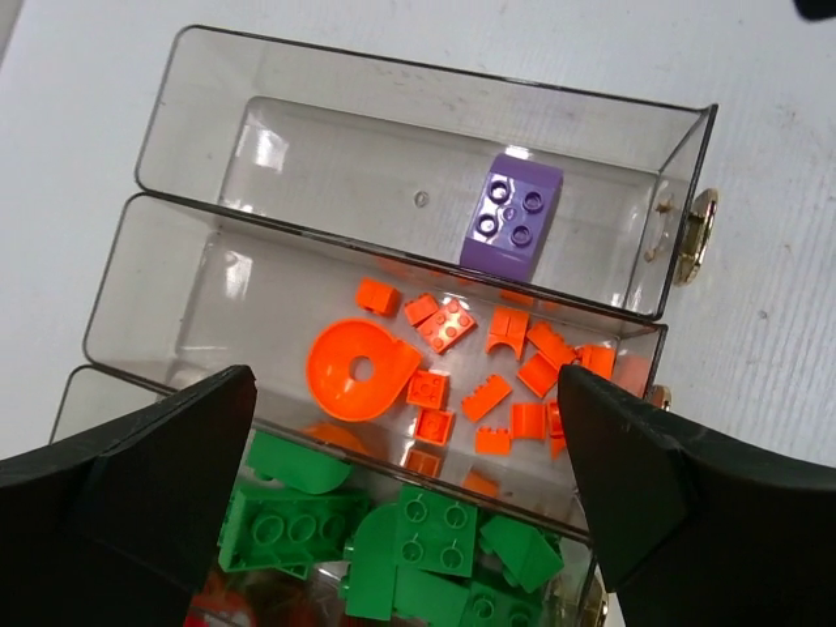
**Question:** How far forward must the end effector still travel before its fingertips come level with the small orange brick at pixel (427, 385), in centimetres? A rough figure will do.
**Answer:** 4

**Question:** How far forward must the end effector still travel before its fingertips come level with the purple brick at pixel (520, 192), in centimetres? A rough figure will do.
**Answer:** 11

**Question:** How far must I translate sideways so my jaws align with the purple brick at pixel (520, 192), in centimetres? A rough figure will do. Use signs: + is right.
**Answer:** 5

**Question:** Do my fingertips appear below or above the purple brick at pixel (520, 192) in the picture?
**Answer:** below

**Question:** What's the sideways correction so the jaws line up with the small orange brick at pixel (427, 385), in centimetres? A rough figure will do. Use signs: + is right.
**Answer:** 1

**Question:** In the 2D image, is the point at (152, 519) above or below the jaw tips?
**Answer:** below

